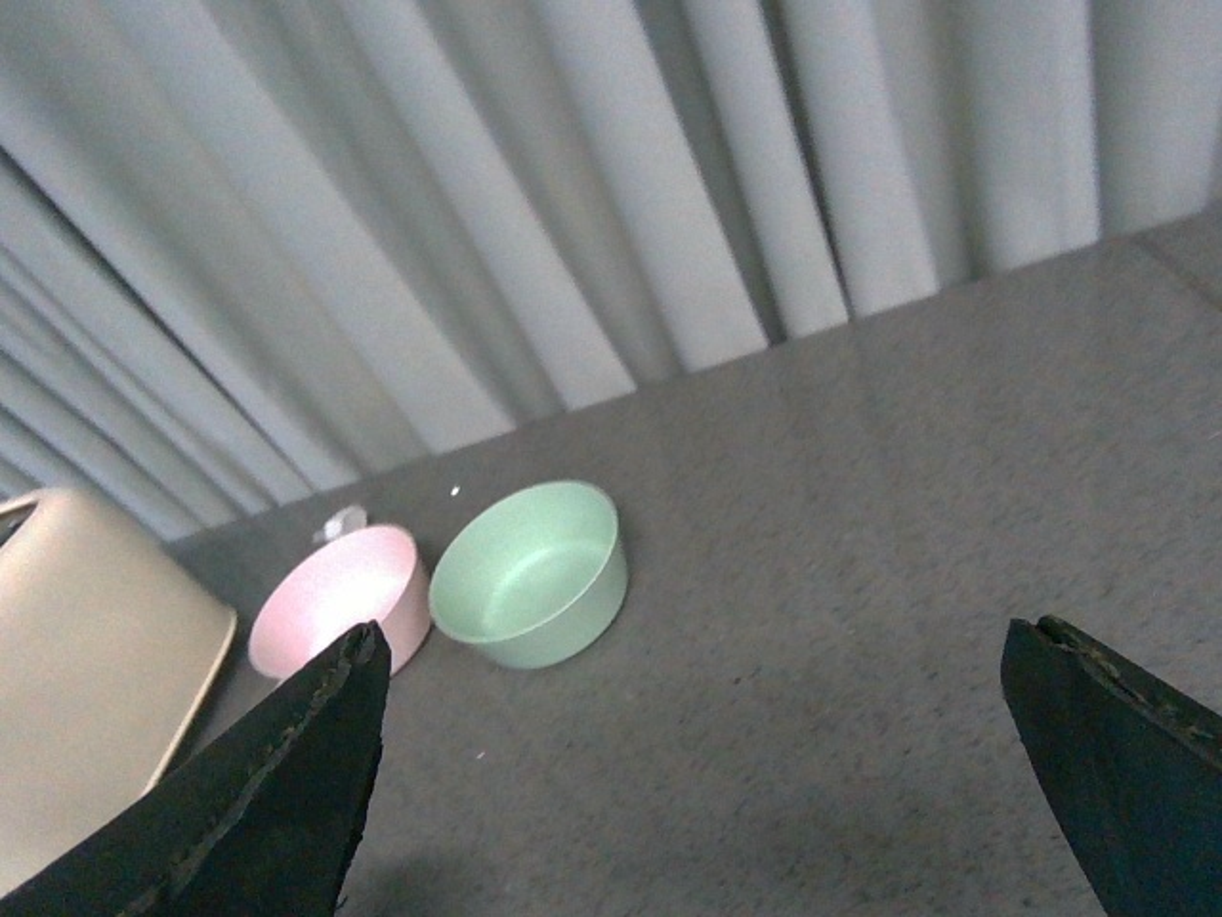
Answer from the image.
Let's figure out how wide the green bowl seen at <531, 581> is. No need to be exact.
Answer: 12 cm
